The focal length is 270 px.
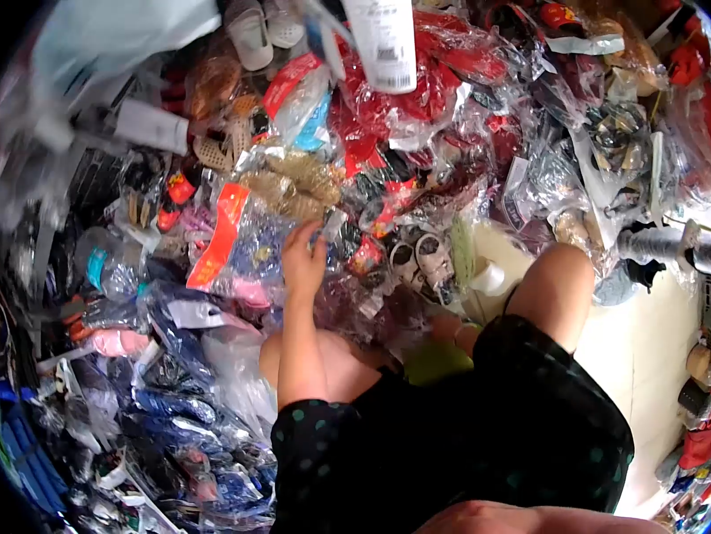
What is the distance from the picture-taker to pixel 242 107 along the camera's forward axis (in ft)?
1.627

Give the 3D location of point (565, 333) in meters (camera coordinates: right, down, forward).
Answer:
(0.359, 0.114, 0.358)

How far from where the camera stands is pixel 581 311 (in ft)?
1.114

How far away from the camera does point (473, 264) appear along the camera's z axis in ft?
2.336

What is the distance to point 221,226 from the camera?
482mm

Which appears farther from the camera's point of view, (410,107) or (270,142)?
(270,142)

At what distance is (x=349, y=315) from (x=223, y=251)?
35.1 cm

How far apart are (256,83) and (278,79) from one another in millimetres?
54

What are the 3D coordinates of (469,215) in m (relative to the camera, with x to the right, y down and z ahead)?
(0.307, -0.142, 0.686)

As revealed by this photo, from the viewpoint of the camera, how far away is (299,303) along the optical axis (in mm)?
413

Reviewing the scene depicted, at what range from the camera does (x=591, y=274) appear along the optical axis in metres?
0.339

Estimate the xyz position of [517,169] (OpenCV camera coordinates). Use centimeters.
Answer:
(36.6, -22.6, 51.7)

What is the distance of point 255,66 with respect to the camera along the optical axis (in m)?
0.390

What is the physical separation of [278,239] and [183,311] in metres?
0.283

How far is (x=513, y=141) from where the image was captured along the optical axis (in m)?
0.531

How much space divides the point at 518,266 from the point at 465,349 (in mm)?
419

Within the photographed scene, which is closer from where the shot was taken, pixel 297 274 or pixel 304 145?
pixel 297 274

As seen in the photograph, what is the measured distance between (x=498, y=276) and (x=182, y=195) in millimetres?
919

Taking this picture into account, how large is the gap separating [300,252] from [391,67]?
12.36 inches

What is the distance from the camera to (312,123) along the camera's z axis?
52.5cm
